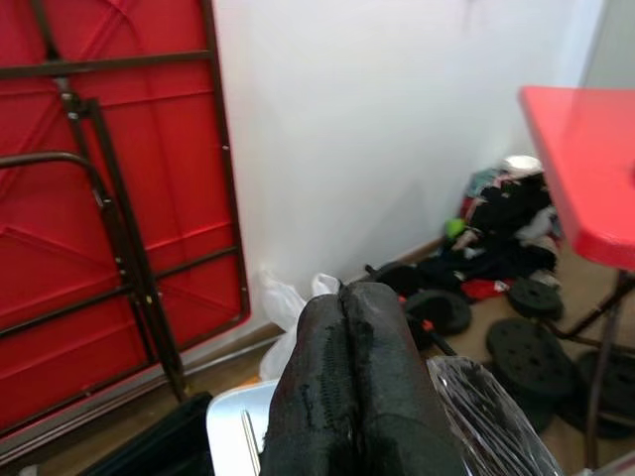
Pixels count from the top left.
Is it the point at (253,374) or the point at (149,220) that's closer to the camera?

The point at (149,220)

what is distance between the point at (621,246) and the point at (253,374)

916 mm

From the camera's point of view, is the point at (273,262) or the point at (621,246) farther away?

The point at (273,262)

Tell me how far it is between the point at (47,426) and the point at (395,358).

1006 mm

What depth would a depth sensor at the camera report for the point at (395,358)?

69 mm

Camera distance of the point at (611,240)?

422 mm

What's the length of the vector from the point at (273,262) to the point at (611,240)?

822 mm

